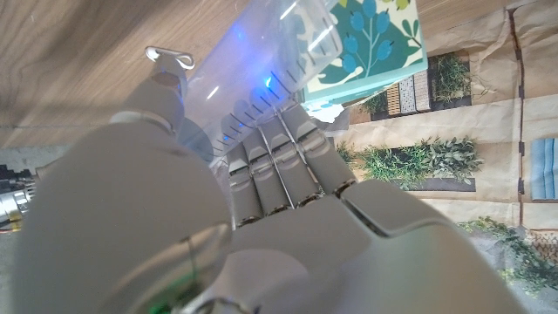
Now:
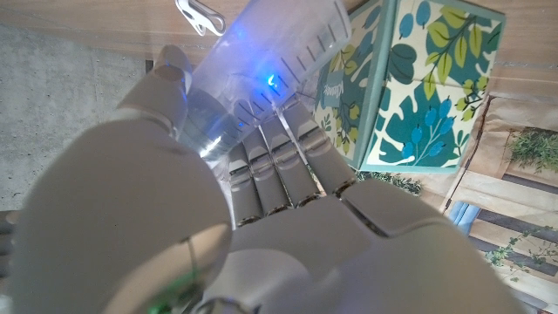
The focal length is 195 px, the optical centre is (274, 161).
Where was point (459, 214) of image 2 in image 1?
[547, 155]
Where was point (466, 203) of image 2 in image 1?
[548, 139]
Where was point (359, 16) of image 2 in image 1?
out of view
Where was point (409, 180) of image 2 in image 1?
[454, 141]
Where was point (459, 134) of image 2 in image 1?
[406, 25]
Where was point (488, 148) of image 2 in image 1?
[540, 62]
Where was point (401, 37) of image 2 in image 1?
out of view
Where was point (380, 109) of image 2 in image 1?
[299, 36]
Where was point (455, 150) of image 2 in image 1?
[411, 43]
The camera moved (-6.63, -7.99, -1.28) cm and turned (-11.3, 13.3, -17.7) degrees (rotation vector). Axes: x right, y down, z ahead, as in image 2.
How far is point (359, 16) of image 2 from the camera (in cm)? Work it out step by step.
In image 1: out of view, so can't triangulate
Estimated depth ~ 16.8 cm
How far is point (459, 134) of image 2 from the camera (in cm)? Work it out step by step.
In image 1: (406, 25)
Lens distortion: small, but non-square pixels can throw off triangulation
Estimated depth ~ 17.6 cm
